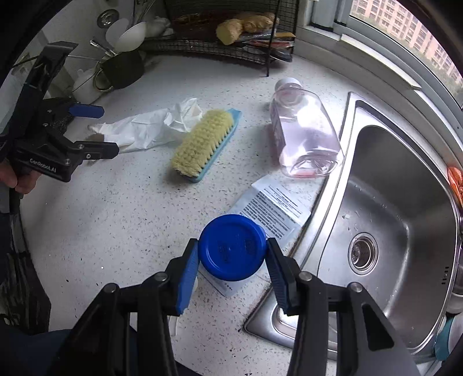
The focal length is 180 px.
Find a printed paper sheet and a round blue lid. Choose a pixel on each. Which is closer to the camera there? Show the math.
Printed paper sheet: at (272, 208), depth ~ 16.0 cm
Round blue lid: at (232, 247), depth ~ 11.0 cm
Comparison: 11.0 < 16.0
Answer: round blue lid
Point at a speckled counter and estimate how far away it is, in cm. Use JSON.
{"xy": [110, 220], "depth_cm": 17.9}
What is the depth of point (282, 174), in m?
0.189
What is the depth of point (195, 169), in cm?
17.5
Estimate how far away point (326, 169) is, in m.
0.170
